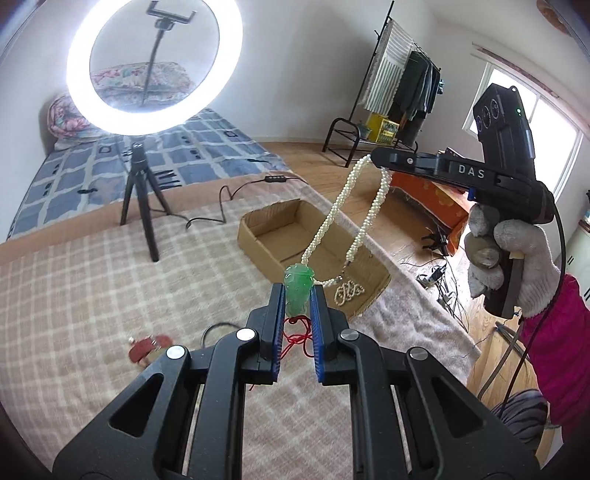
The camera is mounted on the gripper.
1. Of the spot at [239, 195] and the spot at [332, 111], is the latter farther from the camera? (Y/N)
Y
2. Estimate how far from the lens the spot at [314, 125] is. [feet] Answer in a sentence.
The depth of the spot at [314, 125] is 6.8 feet.
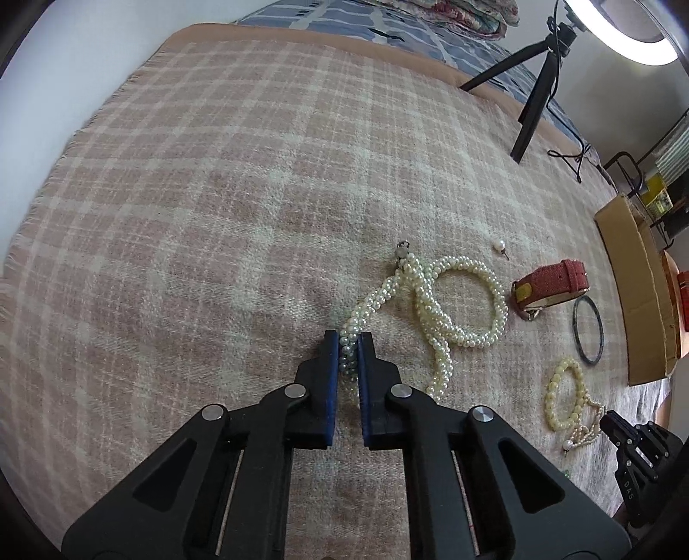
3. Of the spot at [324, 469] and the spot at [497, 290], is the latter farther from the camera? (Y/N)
Y
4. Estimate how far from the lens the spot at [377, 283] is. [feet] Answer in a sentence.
The depth of the spot at [377, 283] is 0.5 feet.
